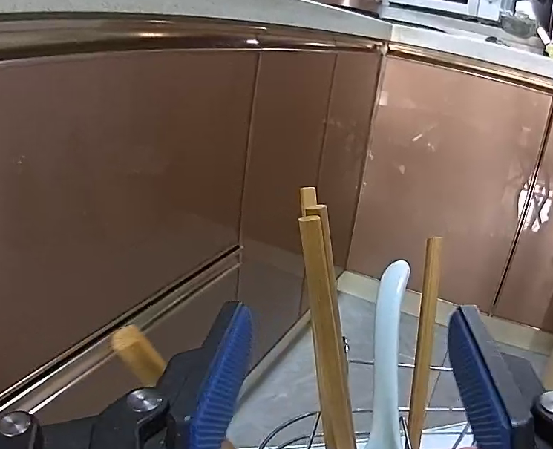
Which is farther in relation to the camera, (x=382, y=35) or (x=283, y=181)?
(x=382, y=35)

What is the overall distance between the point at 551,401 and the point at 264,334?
0.88 metres

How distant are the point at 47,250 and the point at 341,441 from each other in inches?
12.86

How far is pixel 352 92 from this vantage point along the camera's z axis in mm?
976

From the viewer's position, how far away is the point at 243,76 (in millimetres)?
592

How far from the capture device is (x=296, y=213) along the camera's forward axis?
0.90 metres

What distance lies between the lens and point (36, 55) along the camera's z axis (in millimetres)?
317

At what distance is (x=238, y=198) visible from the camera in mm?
683

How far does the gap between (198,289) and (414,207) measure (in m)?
0.73

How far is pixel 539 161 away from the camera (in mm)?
973

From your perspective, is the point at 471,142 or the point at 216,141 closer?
the point at 216,141

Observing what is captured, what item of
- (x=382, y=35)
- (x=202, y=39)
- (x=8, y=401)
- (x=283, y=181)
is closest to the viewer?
(x=8, y=401)

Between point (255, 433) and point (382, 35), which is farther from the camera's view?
point (382, 35)

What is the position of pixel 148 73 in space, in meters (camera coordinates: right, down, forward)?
(-0.135, -0.150, 0.438)

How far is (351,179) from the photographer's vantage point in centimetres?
114.7

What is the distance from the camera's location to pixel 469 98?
3.327ft

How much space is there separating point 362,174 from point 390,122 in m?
0.16

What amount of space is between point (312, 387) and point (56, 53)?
0.90m

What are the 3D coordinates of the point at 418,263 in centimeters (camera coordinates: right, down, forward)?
(39.2, 11.1, 123.0)

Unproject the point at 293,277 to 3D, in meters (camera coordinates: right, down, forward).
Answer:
(0.036, 0.116, 0.988)

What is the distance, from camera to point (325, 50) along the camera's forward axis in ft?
2.59

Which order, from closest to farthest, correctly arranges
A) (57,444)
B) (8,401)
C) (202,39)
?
(57,444), (8,401), (202,39)

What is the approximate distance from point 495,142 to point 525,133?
3.17 inches
